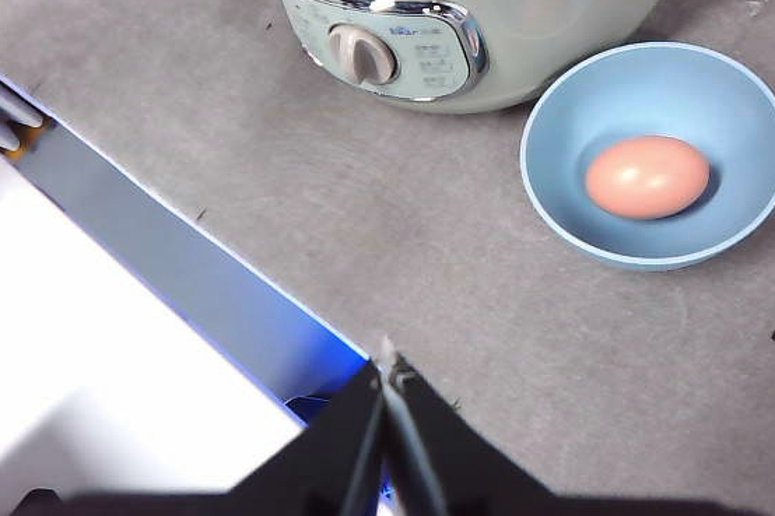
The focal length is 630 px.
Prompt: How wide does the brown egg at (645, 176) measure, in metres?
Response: Around 0.043 m across.

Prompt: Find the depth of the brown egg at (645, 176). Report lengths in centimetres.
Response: Maybe 32.1 cm.

